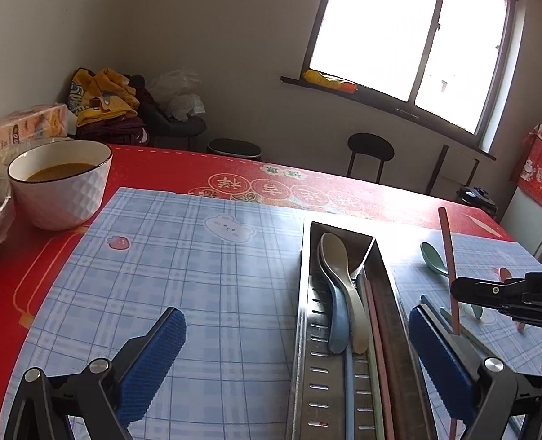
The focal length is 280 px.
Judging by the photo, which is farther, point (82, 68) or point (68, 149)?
point (82, 68)

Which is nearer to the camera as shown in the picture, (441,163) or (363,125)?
(363,125)

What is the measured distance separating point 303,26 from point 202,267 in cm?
121.7

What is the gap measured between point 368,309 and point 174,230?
234 mm

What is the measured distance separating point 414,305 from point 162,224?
1.038ft

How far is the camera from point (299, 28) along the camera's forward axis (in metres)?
1.035

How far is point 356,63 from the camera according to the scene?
1.260 m

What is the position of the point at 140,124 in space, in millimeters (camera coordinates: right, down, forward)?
(-382, -277, 709)

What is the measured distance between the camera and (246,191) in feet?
1.474

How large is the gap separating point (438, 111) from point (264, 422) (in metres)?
1.863

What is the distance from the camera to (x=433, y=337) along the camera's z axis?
0.079m

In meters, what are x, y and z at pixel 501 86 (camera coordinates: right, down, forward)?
(1.594, -0.980, 1.272)

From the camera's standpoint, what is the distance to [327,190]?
1.768 feet

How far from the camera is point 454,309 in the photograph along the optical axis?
175mm

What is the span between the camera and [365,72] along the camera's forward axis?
4.230 ft

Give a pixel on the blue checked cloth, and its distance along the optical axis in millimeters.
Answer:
(189, 271), 262 millimeters

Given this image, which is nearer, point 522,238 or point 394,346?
point 394,346

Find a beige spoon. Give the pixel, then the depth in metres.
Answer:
(339,271), 0.280 metres

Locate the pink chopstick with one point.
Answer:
(447, 244)

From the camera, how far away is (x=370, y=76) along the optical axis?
130.1cm
